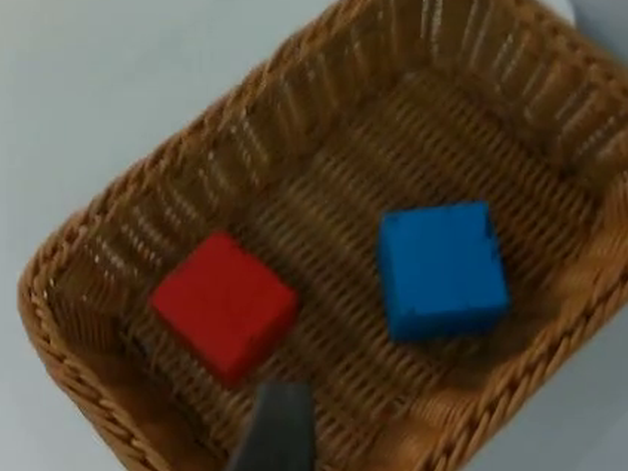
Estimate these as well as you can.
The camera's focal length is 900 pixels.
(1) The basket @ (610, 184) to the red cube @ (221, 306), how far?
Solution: My estimate is 211 millimetres.
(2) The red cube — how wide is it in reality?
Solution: Around 60 millimetres across.
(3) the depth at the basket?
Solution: 464 millimetres, roughly.
